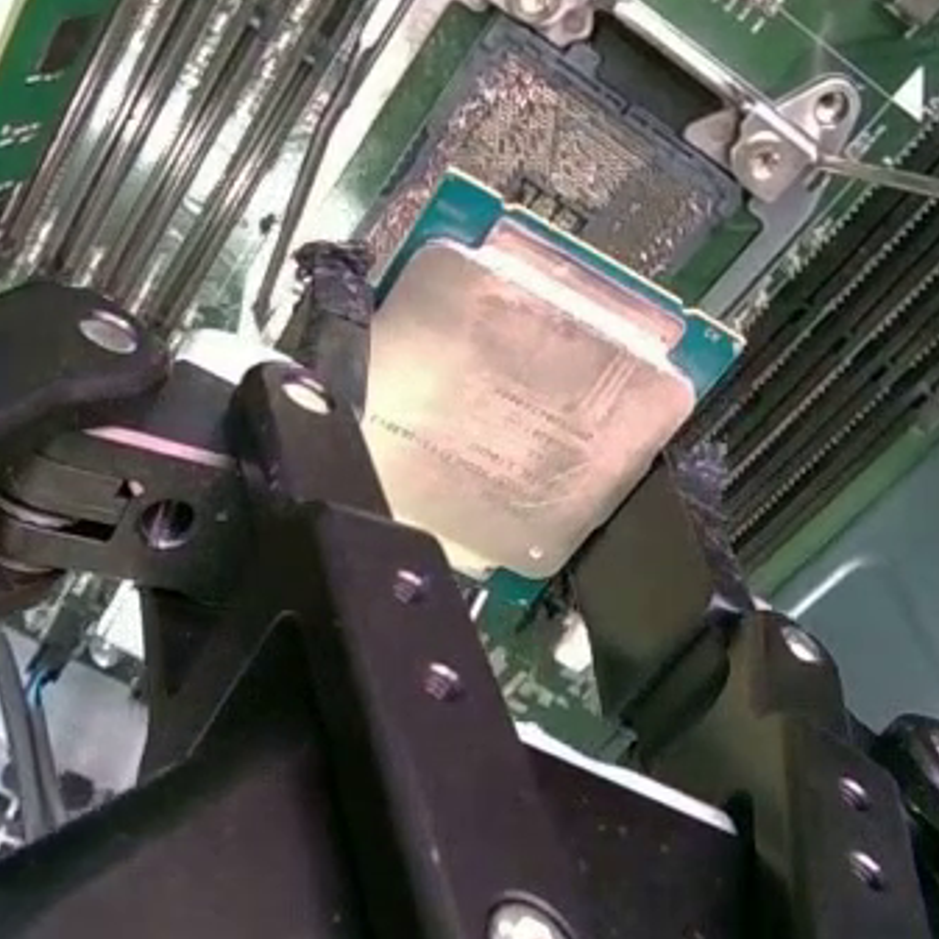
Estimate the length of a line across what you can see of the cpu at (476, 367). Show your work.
Actual size ≈ 4.2 cm
Edges: (376, 307), (643, 469)
Size in the image = √((643 − 376)² + (469 − 307)²) = 312 px
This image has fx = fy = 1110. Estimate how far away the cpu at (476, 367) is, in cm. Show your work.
Distance = focal length × actual size ÷ size in the image = 1110 × 4.2 ÷ 312 = 14.9 cm
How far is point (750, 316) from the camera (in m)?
0.20
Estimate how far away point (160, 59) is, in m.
0.18
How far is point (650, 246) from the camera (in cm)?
19.2
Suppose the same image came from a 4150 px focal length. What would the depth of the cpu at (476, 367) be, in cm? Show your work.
Distance = focal length × actual size ÷ size in the image = 4150 × 4.2 ÷ 312 = 55.9 cm
